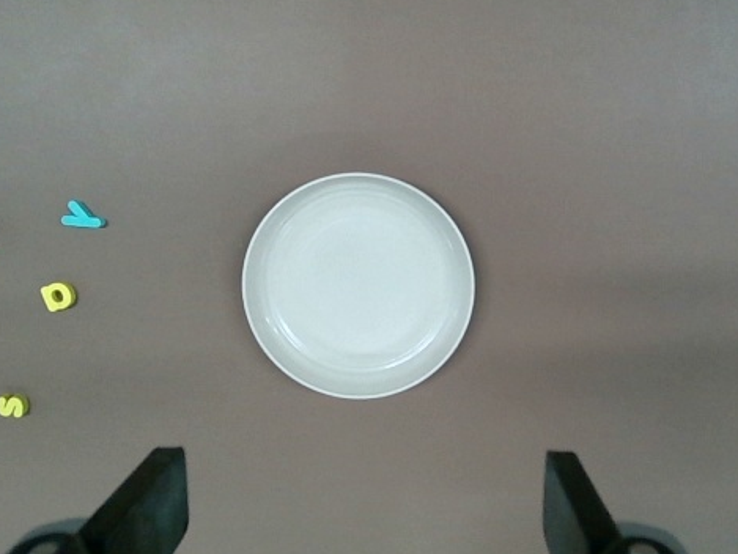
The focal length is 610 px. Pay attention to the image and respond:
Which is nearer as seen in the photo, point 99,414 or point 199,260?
point 199,260

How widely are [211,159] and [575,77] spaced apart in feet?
1.05

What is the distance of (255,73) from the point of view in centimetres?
51.5

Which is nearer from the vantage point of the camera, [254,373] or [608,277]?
[608,277]

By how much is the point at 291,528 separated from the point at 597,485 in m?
0.30

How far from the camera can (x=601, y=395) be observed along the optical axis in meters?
0.56

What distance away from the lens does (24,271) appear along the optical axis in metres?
0.57

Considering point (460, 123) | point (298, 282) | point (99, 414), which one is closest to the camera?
point (460, 123)

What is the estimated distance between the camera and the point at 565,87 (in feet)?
1.63

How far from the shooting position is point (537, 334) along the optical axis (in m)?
0.55

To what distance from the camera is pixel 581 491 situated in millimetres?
125

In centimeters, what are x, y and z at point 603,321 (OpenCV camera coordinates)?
(21.2, 4.1, 54.0)

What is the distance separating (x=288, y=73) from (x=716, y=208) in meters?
0.39

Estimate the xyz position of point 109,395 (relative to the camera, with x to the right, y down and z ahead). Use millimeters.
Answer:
(-242, 110, 591)

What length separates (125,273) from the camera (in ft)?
1.85

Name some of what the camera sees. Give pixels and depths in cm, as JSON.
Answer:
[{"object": "empty beige plate", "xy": [357, 285], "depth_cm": 54.4}]

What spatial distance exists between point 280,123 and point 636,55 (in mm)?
307

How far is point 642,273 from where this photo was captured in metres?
0.53
